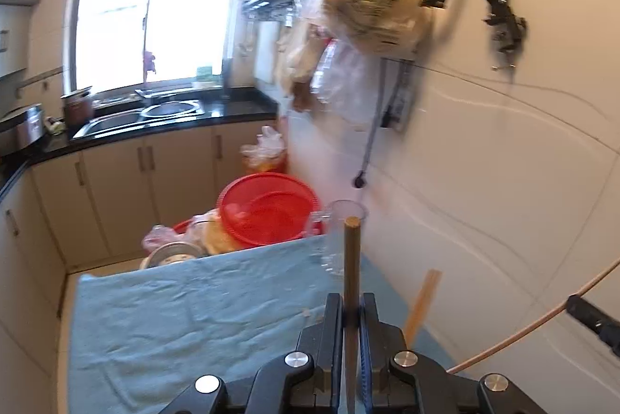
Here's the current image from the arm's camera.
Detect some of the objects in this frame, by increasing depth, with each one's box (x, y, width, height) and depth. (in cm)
- clear glass pitcher: [304, 200, 64, 76], 58.5 cm
- clear plastic bag: [311, 40, 69, 85], 68.3 cm
- clear plastic bag: [142, 225, 41, 28], 83.1 cm
- clear plastic bag: [276, 18, 53, 92], 84.1 cm
- metal bowl: [141, 242, 63, 27], 85.2 cm
- clear plastic bag: [198, 209, 44, 46], 85.7 cm
- clear plastic bag: [181, 211, 31, 39], 88.2 cm
- clear plastic bag: [240, 126, 46, 46], 125.3 cm
- stainless steel sink: [141, 101, 63, 19], 127.6 cm

